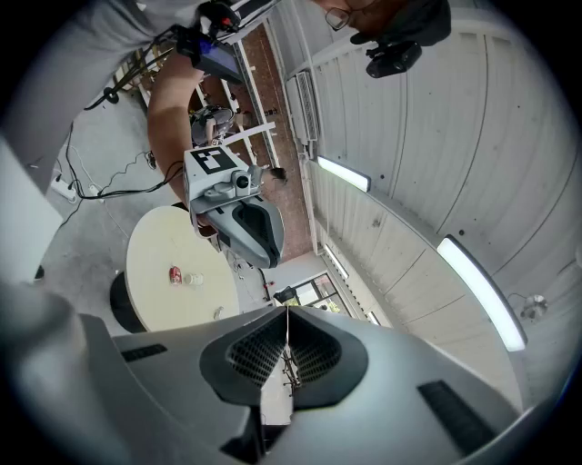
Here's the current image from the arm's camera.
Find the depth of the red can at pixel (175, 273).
2.1 feet.
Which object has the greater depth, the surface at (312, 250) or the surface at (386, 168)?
The surface at (312, 250).
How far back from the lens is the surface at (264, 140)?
9.0 feet.
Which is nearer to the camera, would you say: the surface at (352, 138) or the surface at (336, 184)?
The surface at (352, 138).
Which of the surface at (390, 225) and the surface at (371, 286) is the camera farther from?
The surface at (371, 286).
